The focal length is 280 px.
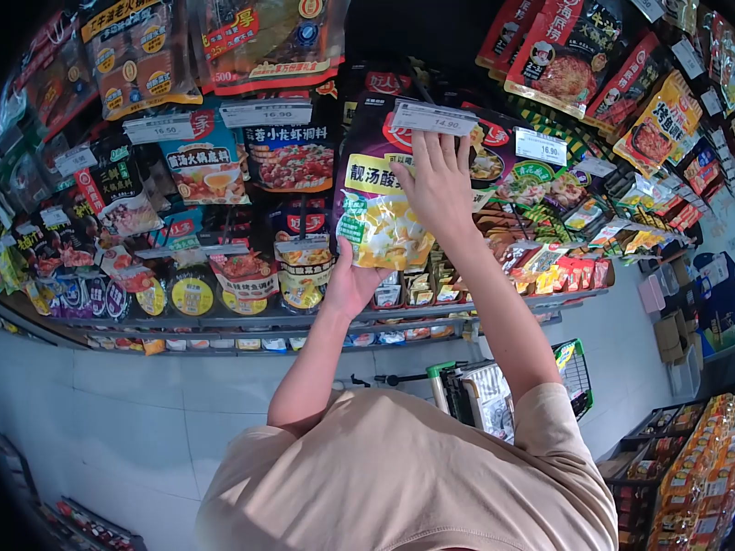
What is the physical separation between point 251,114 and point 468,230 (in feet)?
1.005

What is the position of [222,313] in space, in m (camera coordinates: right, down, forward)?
(-0.521, 0.133, 0.911)

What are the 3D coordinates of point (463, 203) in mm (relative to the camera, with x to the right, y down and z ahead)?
(129, -98, 358)

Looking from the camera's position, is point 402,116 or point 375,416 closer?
point 402,116

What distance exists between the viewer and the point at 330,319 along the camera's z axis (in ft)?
1.470

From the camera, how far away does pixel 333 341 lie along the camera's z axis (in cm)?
45.8

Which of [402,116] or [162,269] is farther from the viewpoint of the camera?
[162,269]

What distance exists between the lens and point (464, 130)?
0.313 m

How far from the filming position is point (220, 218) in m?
0.581

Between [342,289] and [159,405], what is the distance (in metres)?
1.586

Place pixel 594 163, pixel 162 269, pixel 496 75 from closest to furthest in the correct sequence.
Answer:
1. pixel 496 75
2. pixel 594 163
3. pixel 162 269

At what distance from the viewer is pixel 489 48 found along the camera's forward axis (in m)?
0.278

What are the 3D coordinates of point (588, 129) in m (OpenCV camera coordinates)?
(0.565, -0.389, 0.492)

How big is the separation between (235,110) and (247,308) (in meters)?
0.769

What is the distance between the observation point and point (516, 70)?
247 millimetres

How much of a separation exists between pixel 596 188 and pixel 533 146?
571 millimetres

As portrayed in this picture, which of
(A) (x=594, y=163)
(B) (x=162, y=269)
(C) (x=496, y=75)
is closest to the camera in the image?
(C) (x=496, y=75)

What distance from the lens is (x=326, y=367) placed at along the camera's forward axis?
45.4 cm

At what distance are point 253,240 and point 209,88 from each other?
0.416 m

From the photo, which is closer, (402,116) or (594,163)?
(402,116)

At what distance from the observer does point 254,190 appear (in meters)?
0.604

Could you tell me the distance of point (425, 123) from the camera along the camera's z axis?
0.300 metres

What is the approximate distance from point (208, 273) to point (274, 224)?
16.24 inches
